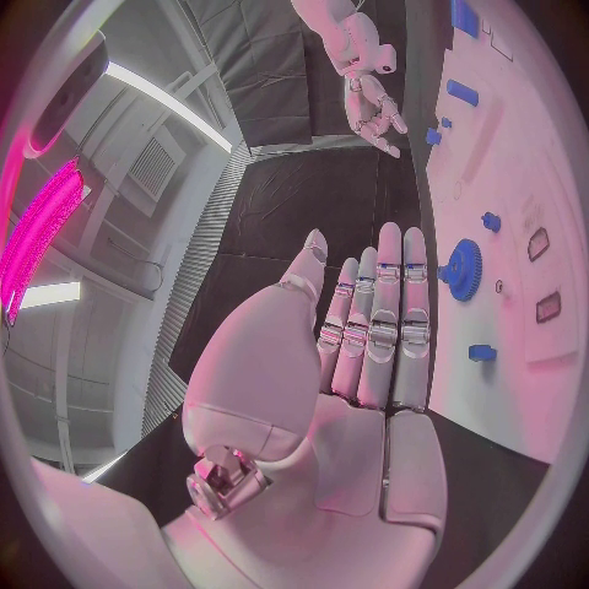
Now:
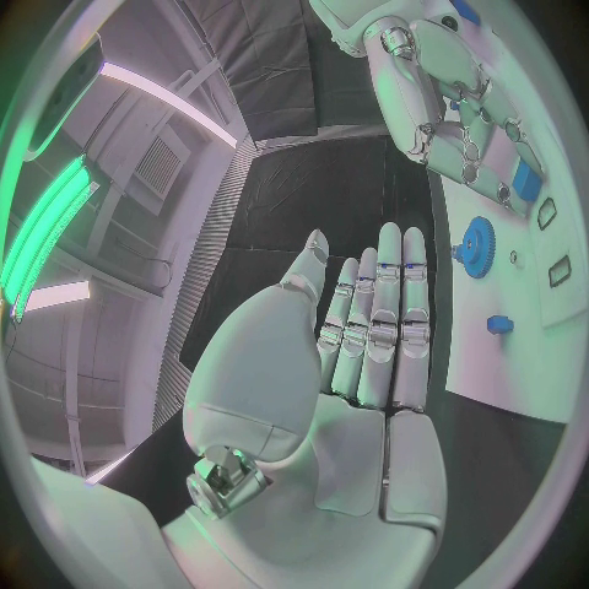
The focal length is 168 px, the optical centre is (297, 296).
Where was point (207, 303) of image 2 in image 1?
[198, 309]
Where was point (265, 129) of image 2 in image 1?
[260, 136]
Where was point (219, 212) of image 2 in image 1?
[211, 217]
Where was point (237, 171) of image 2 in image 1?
[231, 176]
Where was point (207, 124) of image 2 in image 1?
[203, 128]
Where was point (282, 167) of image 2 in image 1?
[276, 175]
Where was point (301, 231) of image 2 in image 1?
[293, 240]
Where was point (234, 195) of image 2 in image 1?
[228, 201]
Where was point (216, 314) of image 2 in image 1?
[207, 320]
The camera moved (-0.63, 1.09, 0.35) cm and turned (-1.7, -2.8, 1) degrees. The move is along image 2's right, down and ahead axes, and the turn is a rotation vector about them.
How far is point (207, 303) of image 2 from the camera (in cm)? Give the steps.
Match in image 1: (198, 309)
Lens distortion: too large to triangulate
Depth ≈ 107.0 cm
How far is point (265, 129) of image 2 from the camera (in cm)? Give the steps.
Match in image 1: (260, 136)
Lens distortion: too large to triangulate
Depth ≈ 108.5 cm
